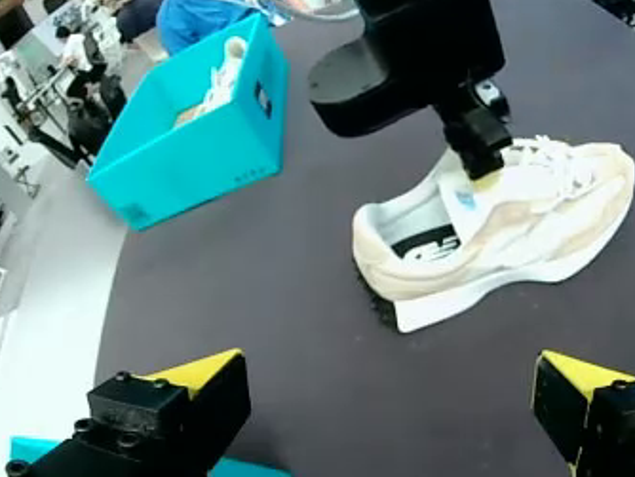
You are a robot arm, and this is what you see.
### How long would a straight line from the shoe at 529,238 to the surface at 240,208 be, in mm?
Approx. 409 millimeters

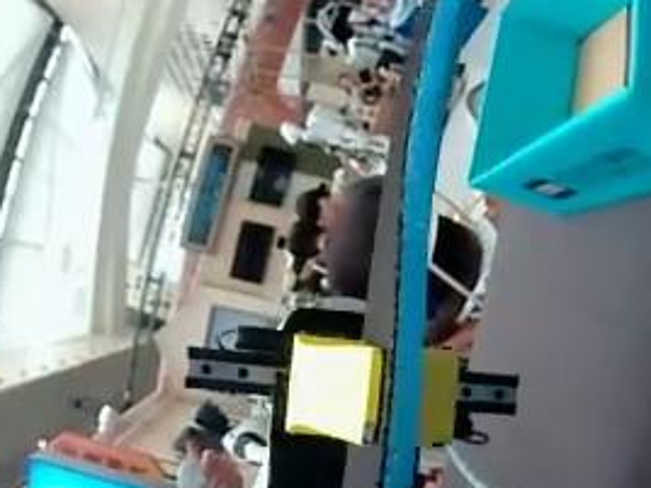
### How long would a straight line from the surface at 91,88 to the surface at 6,268 be, in mm?
Approx. 3037 millimeters

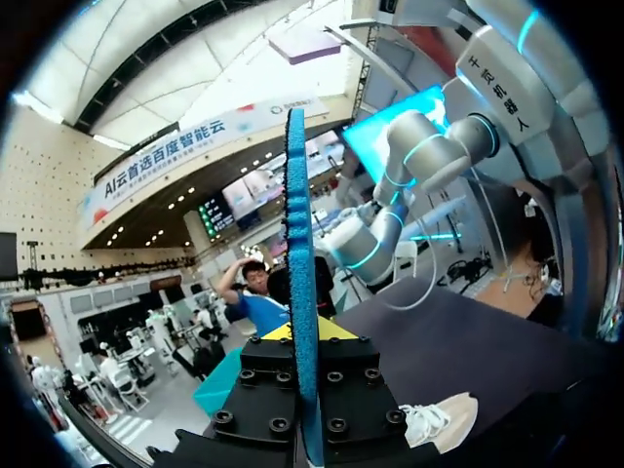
### How long would a straight line from the surface at 359,129 to the surface at 182,375 be, in mm?
Approx. 5253 millimeters

